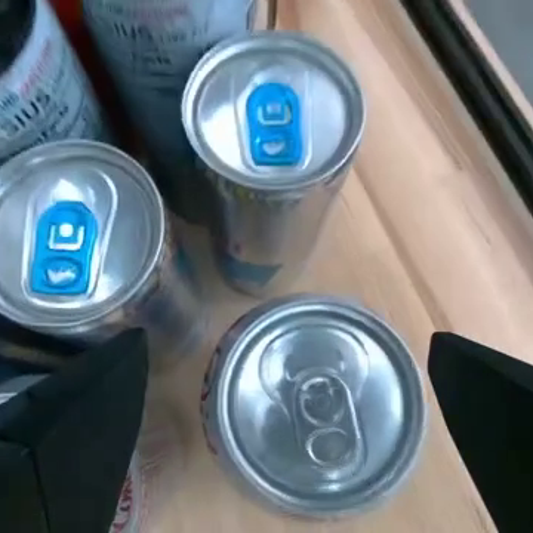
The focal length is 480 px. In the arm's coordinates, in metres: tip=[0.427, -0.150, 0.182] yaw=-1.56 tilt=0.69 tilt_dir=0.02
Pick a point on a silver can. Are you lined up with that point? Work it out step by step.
Silver can: pixel (316, 393)
Going straight down, the gripper lands at: (295, 358)
Error right in the image ≈ 0.005 m
Error up in the image ≈ -0.008 m
Image right, in the arm's axes = (cos(yaw), sin(yaw)) = (cos(-1.56), sin(-1.56)) = (0.011, -1.000)
Image up, in the arm's axes = (-sin(yaw), cos(yaw)) = (1.000, 0.011)
Move = error right × image right + error up × image up = 0.005 × (0.011, -1.000) + (-0.008) × (1.000, 0.011) = (-0.008, -0.005) m
New position = tip + move = (0.427, -0.150) + (-0.008, -0.005) = (0.419, -0.155) m
Length of the move = √((-0.008)² + (-0.005)²) = 0.009 m
Lined up (within 0.02 m)? 0.009 < 0.02, so yes
